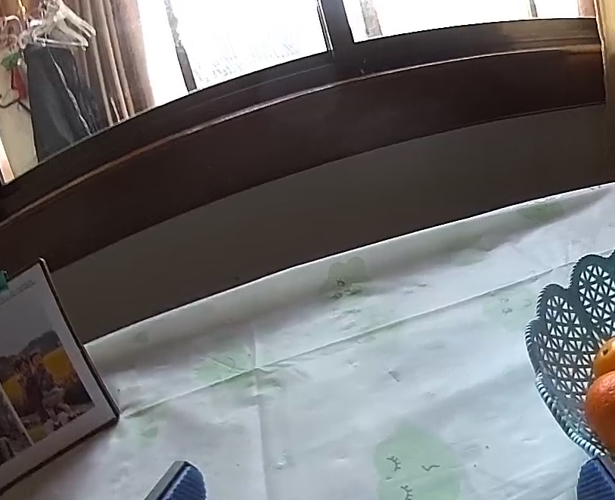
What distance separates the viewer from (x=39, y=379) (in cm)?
32.6

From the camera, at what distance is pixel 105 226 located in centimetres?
69.8

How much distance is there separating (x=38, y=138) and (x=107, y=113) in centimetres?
52.2

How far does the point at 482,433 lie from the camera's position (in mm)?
222

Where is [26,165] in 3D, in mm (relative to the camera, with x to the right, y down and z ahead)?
(-1030, -347, 1462)

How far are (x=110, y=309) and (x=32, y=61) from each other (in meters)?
1.274

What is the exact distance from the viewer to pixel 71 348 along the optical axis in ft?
1.112

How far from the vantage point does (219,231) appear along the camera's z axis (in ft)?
2.356

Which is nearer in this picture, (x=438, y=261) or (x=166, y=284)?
(x=438, y=261)

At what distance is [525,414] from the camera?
222mm

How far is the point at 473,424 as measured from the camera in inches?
9.03

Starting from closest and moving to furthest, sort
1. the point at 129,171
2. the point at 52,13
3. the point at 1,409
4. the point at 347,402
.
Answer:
the point at 347,402, the point at 1,409, the point at 129,171, the point at 52,13

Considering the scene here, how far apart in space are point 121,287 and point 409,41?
642 mm

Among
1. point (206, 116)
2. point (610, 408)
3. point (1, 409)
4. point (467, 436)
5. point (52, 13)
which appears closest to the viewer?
point (610, 408)

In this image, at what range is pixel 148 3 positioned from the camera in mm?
1838

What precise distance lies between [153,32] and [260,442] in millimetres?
2068

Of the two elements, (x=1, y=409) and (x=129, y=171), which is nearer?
(x=1, y=409)

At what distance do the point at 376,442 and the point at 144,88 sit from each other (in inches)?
82.30

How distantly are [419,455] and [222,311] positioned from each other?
24.9 cm

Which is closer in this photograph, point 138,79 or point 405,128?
point 405,128

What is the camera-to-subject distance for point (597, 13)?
25.22 inches

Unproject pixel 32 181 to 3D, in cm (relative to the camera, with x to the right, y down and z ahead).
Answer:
(-52.1, -14.9, 76.6)

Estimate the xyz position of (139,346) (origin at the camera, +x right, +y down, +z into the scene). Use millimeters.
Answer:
(-163, 85, 419)
